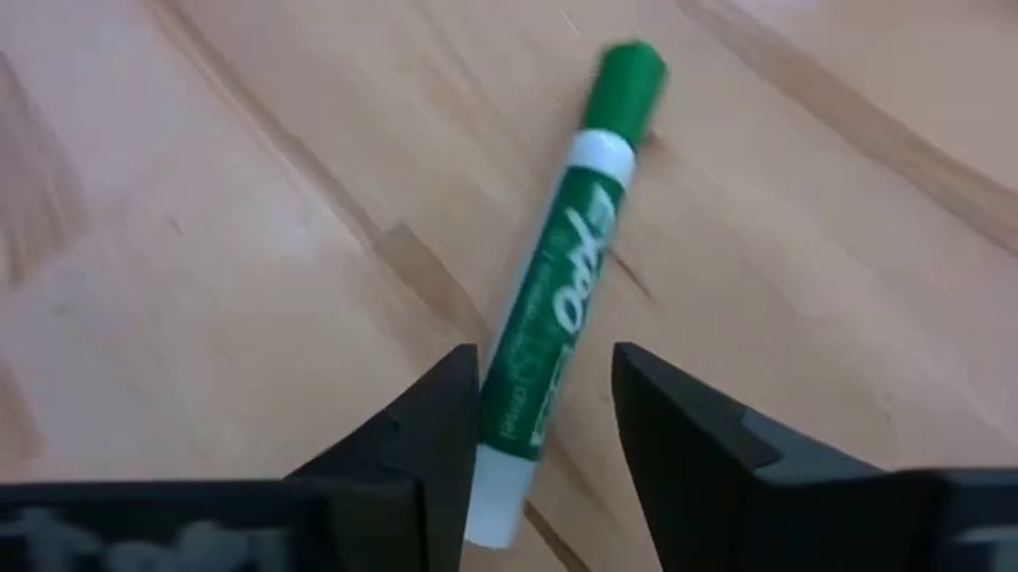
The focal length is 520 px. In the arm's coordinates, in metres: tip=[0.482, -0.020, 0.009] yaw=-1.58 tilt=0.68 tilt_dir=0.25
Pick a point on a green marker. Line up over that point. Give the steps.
Green marker: pixel (554, 324)
Going straight down, the gripper lands at: (556, 370)
Offset right in the picture ≈ 0.000 m
Offset up in the picture ≈ 0.009 m
Picture right, in the arm's axes = (cos(yaw), sin(yaw)) = (cos(-1.58), sin(-1.58)) = (-0.009, -1.000)
Picture up, in the arm's axes = (-sin(yaw), cos(yaw)) = (1.000, -0.009)
Move = offset right × picture right + offset up × picture up = 0.000 × (-0.009, -1.000) + 0.009 × (1.000, -0.009) = (0.009, 0.000) m
Goal = tip + move = (0.482, -0.020) + (0.009, 0.000) = (0.491, -0.020) m
Distance to move = √(0.009² + 0.000²) = 0.009 m
Lined up before moving (within 0.02 m)? 0.009 < 0.02, so yes
